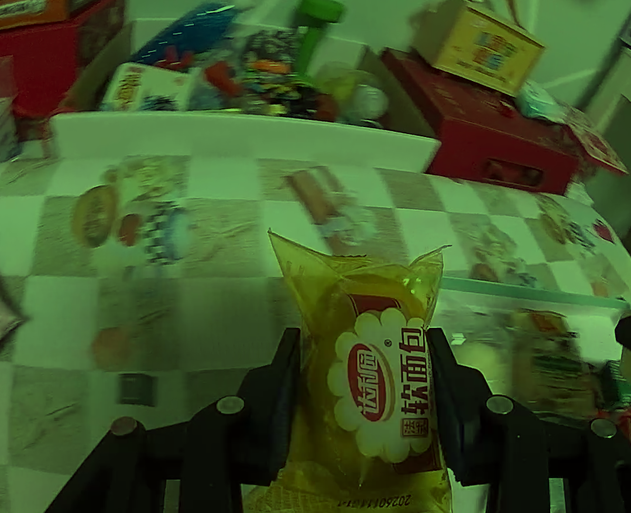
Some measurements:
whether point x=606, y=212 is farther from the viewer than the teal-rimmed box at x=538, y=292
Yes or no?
Yes.
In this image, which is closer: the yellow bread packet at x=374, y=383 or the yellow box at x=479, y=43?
The yellow bread packet.
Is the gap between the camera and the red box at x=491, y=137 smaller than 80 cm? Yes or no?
Yes.
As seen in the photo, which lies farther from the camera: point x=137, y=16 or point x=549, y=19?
Point x=549, y=19.
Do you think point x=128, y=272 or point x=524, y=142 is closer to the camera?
Point x=128, y=272.
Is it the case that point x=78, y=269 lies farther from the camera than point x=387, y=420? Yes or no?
Yes.
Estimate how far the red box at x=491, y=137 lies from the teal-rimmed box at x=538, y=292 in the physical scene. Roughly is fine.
27 cm.
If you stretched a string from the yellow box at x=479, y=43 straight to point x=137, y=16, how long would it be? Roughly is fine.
56 cm.
